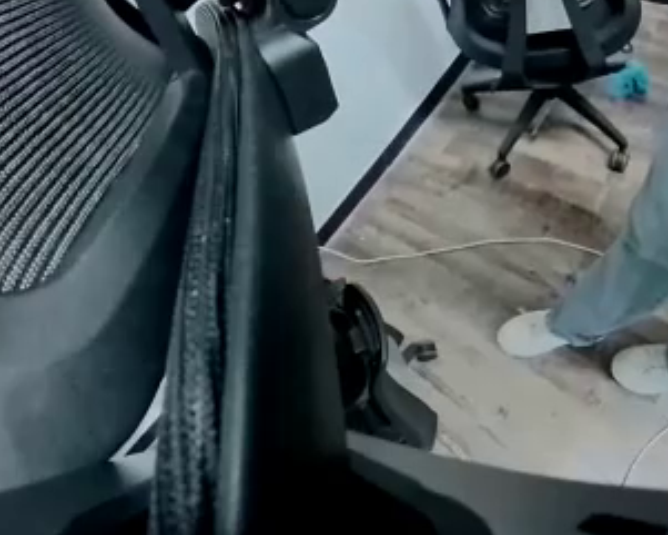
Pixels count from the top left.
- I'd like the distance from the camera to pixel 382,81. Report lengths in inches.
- 45.7 inches
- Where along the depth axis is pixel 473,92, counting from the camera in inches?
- 47.7 inches
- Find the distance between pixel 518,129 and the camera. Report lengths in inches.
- 40.0 inches
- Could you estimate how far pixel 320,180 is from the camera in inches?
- 46.2 inches
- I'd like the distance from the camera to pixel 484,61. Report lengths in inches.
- 31.0 inches
